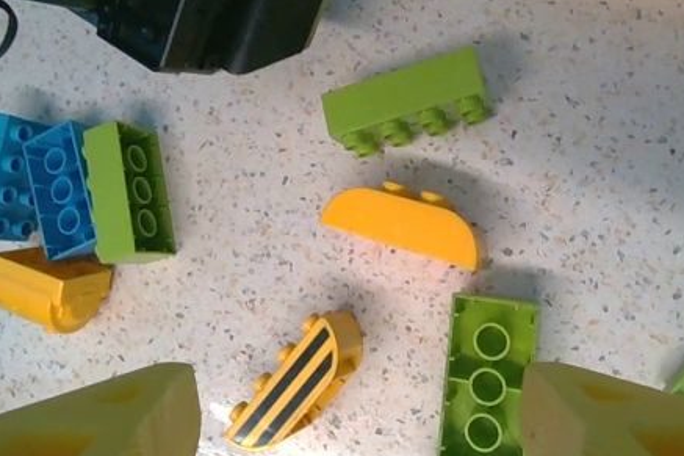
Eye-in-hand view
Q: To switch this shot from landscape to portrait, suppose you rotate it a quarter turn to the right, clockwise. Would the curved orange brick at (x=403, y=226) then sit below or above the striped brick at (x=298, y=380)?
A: below
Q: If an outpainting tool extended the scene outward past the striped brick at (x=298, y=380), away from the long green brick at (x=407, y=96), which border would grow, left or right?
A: left
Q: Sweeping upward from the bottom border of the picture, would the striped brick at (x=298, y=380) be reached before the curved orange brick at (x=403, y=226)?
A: yes
